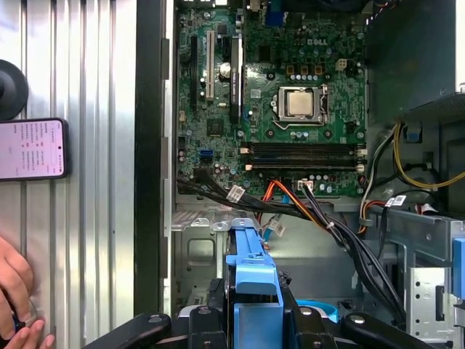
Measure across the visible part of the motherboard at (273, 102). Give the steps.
Physical size ≈ 24.3 cm
Endpoints: (178, 101), (364, 103)
Apparent size = √((364 − 178)² + (103 − 101)²) = 186 px
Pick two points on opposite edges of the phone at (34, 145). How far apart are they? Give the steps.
Physical size ≈ 7.8 cm
Endpoints: (34, 119), (34, 179)
Apparent size = 179 − 119 = 60 px
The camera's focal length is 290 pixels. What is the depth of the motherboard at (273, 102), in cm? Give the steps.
Depth = focal length × physical size ÷ apparent size = 290 × 24.3 ÷ 186 = 37.9 cm
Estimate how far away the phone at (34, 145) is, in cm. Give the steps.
Depth = focal length × physical size ÷ apparent size = 290 × 7.8 ÷ 60 = 37.7 cm
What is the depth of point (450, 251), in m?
0.230
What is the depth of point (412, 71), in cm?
29.2
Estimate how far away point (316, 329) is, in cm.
9.4
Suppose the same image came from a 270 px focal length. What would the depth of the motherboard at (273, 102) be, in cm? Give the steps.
Depth = focal length × physical size ÷ apparent size = 270 × 24.3 ÷ 186 = 35.3 cm
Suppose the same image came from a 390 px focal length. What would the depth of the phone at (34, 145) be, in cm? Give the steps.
Depth = focal length × physical size ÷ apparent size = 390 × 7.8 ÷ 60 = 50.7 cm
